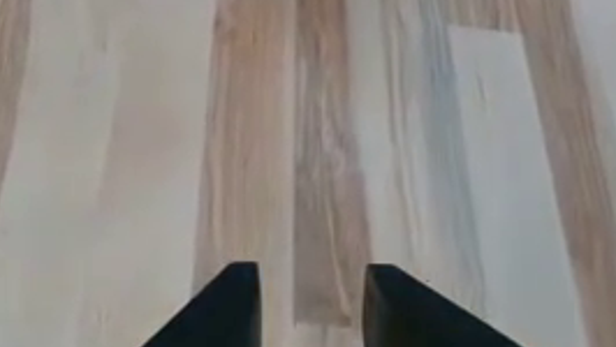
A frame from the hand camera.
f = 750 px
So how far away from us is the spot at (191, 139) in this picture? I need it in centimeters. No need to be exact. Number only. 35
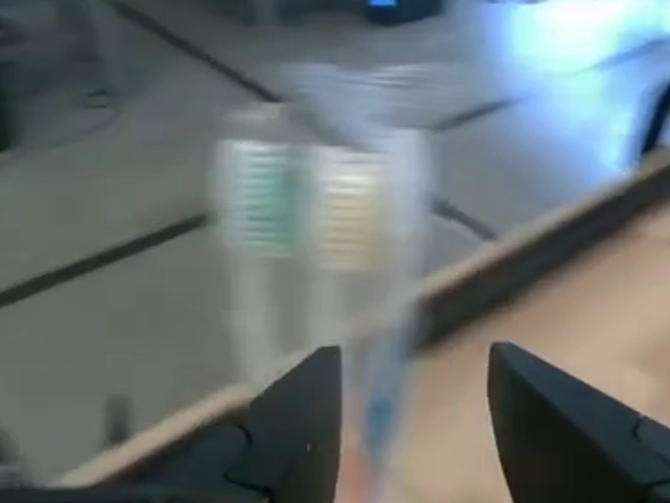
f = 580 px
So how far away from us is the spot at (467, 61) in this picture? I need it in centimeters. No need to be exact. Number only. 309
